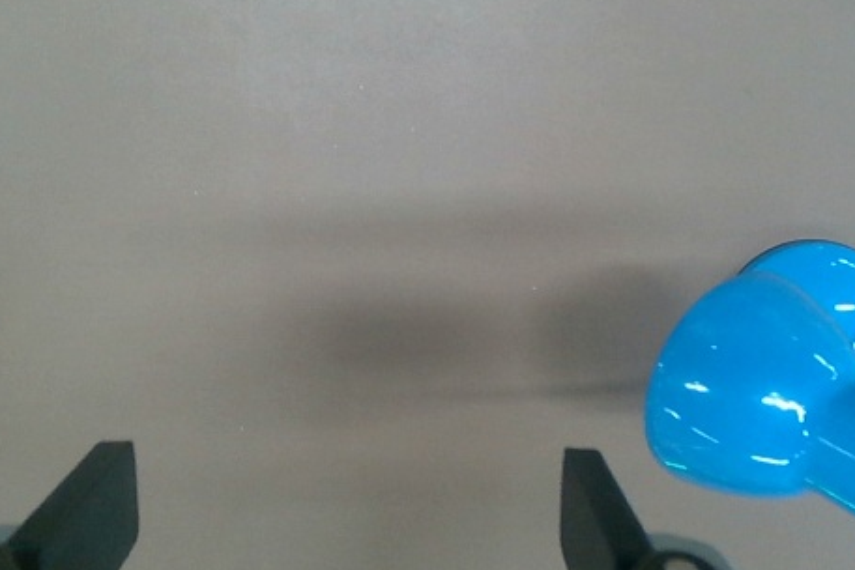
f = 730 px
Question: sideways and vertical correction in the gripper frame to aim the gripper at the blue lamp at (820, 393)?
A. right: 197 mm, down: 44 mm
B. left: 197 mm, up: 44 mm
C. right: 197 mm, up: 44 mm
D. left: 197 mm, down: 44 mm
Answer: A.

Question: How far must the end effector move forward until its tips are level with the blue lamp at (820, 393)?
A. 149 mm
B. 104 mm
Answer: A.

